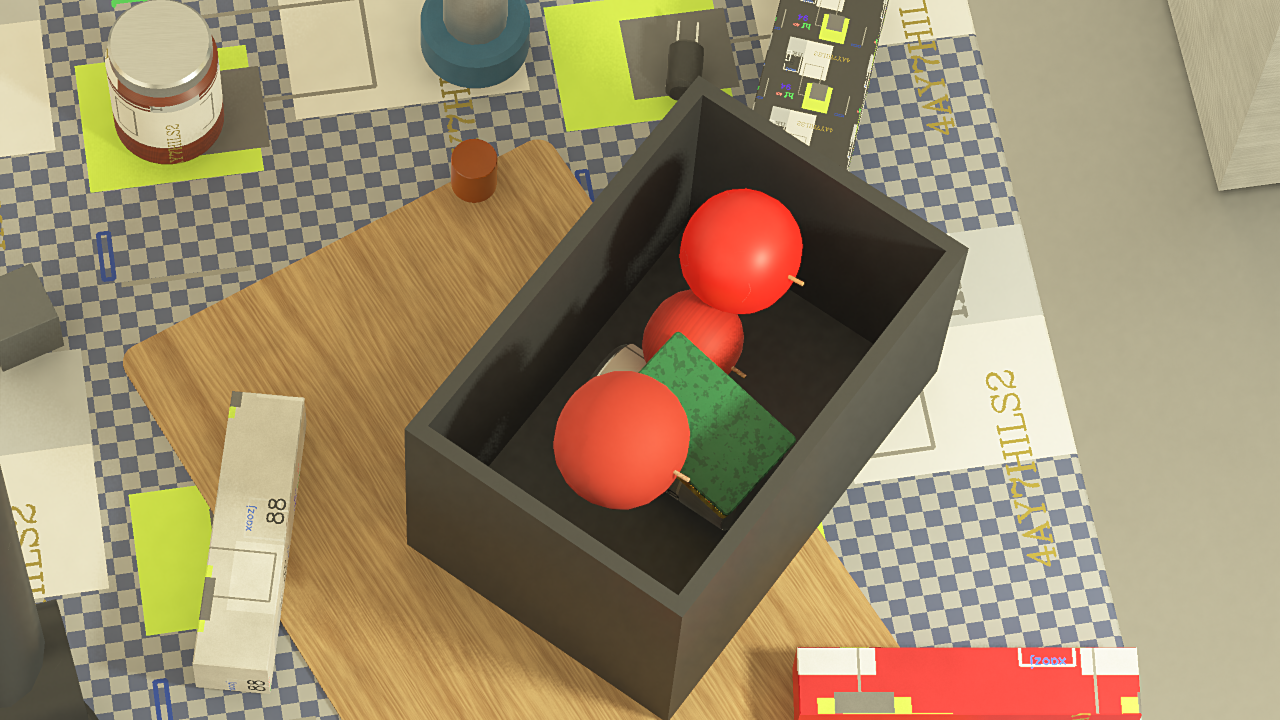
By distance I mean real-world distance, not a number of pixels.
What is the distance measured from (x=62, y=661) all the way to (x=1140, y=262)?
1.499 metres

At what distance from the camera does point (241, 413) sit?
2.432 metres

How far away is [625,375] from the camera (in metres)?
2.291

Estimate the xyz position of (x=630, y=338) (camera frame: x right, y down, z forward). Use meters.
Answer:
(-0.006, -0.014, 2.509)

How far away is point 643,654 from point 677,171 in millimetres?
318

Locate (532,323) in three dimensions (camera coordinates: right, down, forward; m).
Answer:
(-0.065, -0.022, 2.361)

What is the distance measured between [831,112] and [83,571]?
0.560m

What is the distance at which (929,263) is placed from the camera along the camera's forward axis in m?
2.383

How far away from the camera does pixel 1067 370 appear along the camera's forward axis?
3.407m

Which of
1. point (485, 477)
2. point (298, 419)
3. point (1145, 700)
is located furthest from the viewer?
point (1145, 700)

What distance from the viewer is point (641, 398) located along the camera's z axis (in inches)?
89.55

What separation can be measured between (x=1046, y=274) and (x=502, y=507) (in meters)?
1.251

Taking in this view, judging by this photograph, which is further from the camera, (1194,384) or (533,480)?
(1194,384)

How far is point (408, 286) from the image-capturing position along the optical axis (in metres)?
2.521

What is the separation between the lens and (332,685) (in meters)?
2.398

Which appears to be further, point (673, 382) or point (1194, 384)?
point (1194, 384)

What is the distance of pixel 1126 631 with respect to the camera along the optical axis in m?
3.301
